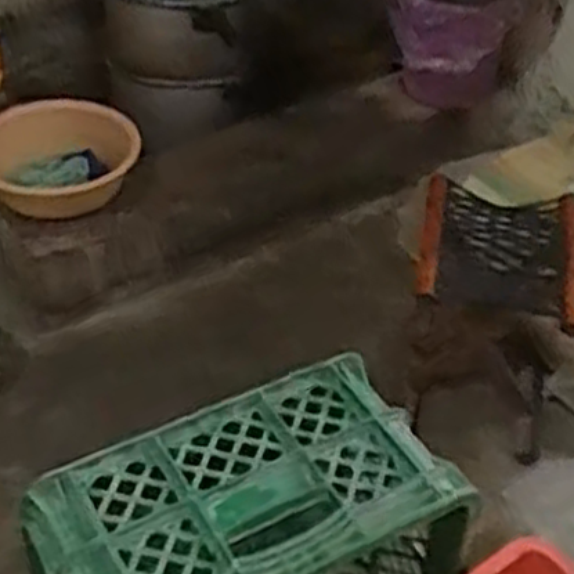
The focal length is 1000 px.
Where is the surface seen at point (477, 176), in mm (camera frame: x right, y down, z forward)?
(382, -222, 1985)

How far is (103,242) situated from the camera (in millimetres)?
1838

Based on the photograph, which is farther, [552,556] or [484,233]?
[484,233]

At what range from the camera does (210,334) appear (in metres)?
1.892

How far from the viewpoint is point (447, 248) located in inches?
60.56

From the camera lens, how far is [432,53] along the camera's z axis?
1991 mm

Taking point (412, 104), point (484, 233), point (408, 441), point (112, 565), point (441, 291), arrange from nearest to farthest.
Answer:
point (112, 565)
point (408, 441)
point (441, 291)
point (484, 233)
point (412, 104)

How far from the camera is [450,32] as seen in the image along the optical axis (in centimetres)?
197.9

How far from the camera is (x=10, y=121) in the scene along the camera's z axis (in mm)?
1835

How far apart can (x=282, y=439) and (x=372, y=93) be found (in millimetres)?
1315

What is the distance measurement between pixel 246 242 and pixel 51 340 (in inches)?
17.49

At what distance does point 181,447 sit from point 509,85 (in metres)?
1.623

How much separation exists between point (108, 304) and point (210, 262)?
210 mm

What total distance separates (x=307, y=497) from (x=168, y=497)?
0.360 ft

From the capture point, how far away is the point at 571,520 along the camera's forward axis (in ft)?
4.645

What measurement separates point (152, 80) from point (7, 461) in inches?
31.79

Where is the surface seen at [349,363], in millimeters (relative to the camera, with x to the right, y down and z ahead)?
(56, 69, 906)

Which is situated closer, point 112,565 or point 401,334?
point 112,565

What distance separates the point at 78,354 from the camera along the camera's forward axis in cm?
184.3

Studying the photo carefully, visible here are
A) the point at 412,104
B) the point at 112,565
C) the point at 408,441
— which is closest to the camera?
the point at 112,565

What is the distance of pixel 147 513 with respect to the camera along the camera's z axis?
0.791 m

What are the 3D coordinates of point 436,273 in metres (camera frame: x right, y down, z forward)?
(0.221, -0.020, 1.471)

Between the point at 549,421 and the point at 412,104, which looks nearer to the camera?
the point at 549,421
